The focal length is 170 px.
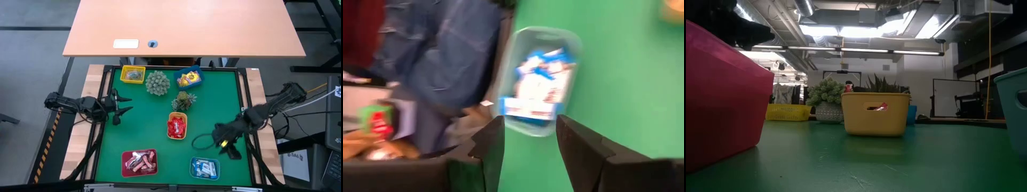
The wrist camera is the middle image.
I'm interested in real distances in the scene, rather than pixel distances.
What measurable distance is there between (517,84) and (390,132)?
836mm

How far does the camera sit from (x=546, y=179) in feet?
0.992

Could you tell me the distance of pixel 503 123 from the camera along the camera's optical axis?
0.094 m

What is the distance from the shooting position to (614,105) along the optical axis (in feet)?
0.852

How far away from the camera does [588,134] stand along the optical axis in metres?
0.076

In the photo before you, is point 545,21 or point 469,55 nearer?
point 545,21

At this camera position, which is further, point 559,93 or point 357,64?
point 357,64

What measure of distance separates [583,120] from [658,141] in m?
0.099

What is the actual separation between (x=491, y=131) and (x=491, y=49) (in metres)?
0.315

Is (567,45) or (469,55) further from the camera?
(469,55)

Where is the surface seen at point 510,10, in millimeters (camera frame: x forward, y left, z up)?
(346, 3, 171)

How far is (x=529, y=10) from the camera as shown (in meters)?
0.334

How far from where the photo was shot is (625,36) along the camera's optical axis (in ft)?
0.846

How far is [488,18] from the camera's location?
14.03 inches

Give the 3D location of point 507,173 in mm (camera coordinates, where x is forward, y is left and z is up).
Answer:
(339, 11, -151)

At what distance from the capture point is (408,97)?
0.877 m

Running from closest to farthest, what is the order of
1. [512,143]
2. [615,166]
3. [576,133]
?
[615,166], [576,133], [512,143]

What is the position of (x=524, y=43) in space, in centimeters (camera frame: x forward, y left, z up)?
(29.5, -2.0, 9.0)

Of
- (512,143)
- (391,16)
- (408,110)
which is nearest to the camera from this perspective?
(512,143)

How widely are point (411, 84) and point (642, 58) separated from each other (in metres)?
0.598

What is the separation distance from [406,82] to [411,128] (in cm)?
40.4

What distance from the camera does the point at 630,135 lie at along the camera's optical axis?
248 mm

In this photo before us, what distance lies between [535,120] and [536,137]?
3.7 centimetres
